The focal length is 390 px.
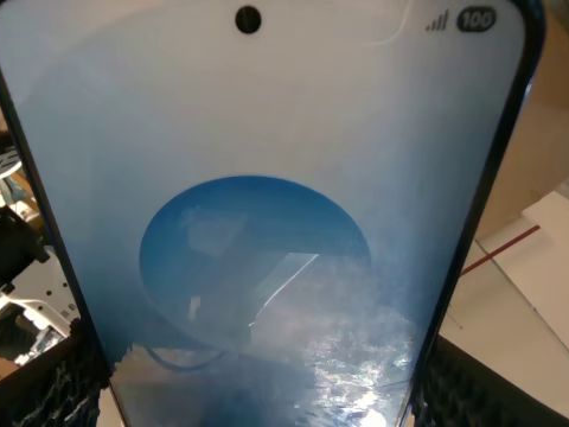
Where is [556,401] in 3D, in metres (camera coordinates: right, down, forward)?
(1.403, 0.973, 2.066)

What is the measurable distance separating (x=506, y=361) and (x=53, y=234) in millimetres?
2919

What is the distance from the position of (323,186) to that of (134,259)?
4.1 centimetres

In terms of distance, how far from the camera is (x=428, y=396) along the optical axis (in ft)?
0.308

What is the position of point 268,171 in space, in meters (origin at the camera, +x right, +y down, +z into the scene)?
(-0.003, -0.007, 0.069)

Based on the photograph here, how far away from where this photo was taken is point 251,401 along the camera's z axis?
0.100 m

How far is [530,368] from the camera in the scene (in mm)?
2300

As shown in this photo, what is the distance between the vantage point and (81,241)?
76mm

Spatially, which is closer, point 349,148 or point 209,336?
point 349,148

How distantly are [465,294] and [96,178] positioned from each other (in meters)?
3.416

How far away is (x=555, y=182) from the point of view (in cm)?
85.3

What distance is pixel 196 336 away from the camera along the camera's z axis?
3.47 inches

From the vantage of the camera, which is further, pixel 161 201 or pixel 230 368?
pixel 230 368

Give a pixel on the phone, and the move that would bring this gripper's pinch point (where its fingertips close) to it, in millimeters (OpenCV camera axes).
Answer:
(257, 237), offset (2, -29, -19)

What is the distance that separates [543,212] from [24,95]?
9.907ft

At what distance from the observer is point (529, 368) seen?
230.7 cm

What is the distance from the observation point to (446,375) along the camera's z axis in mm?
86

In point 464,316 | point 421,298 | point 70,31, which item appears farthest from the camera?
point 464,316
